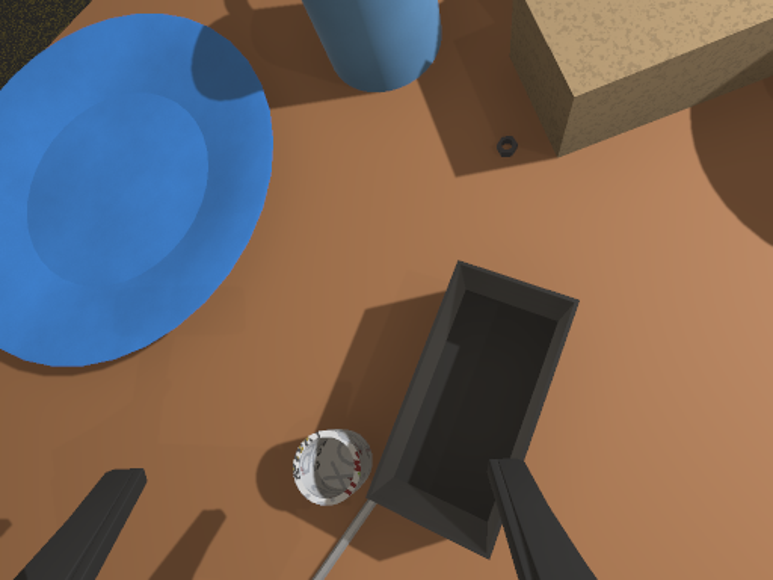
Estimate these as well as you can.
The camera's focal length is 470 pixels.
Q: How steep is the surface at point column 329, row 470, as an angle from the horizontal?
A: 0 degrees
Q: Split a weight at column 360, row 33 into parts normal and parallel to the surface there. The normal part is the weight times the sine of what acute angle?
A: 0 degrees
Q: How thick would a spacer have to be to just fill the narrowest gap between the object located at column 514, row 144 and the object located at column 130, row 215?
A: 126mm
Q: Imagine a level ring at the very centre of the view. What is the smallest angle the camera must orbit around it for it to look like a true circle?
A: 18 degrees
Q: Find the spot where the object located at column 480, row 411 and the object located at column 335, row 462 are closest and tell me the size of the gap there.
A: 9mm
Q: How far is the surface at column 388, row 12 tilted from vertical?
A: 0 degrees
